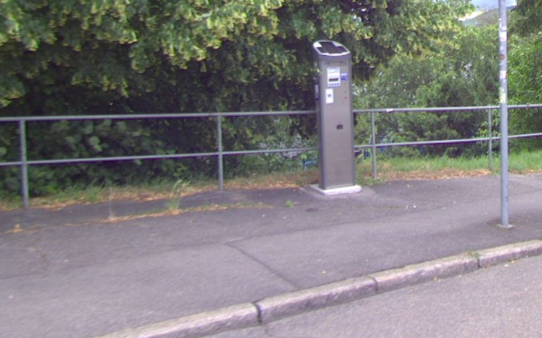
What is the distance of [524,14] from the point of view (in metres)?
12.3

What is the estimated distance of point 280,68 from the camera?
26.1 feet

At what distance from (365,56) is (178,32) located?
10.4 ft

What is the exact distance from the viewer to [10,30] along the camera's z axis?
645 centimetres

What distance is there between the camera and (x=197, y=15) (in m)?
7.02

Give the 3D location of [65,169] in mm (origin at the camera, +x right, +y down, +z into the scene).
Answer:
(-2355, -31, 8331)

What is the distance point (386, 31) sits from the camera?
809 cm

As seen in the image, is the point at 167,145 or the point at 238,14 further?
the point at 167,145

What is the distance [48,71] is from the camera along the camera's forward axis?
7.96 m

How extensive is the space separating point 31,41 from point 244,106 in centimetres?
262

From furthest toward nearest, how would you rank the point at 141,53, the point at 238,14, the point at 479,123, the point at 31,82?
the point at 479,123 → the point at 31,82 → the point at 141,53 → the point at 238,14

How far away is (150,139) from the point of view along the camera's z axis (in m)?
9.32

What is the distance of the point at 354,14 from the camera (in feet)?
25.6

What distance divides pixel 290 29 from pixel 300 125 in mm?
1726

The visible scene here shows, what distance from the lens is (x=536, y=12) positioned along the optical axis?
12379 mm

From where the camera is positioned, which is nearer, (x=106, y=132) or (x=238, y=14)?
(x=238, y=14)

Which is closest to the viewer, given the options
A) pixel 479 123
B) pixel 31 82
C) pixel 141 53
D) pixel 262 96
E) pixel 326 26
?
pixel 141 53

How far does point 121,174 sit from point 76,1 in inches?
107

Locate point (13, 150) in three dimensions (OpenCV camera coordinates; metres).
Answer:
(-3.07, -0.26, 8.69)

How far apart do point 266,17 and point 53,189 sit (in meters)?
3.11

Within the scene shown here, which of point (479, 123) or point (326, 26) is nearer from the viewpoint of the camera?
point (326, 26)

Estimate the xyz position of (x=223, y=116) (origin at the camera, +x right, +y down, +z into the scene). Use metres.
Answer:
(-0.56, -0.63, 8.37)

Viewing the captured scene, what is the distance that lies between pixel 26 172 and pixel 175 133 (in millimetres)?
2407
